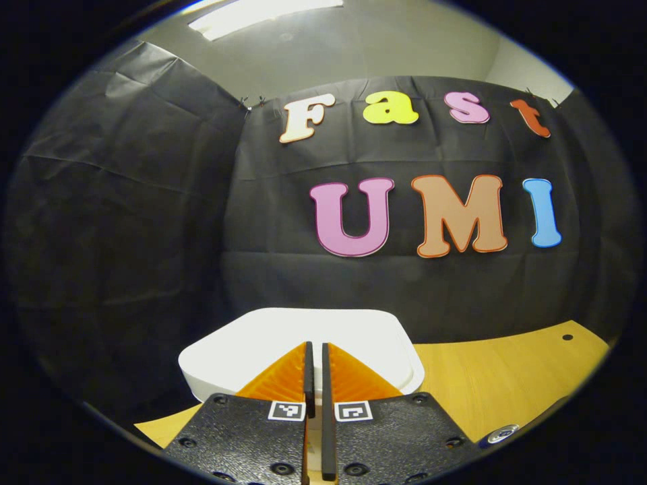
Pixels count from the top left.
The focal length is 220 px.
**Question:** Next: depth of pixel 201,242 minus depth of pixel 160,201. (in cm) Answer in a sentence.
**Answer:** From the camera, pixel 201,242 is more distant than pixel 160,201 by 21.2 cm.

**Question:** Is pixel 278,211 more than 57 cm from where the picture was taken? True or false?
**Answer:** True

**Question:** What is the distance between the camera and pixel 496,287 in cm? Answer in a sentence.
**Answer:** Pixel 496,287 has a depth from the camera of 54.7 cm.

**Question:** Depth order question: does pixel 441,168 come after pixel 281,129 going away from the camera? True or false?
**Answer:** False

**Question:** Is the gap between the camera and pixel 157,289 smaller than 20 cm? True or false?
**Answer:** False

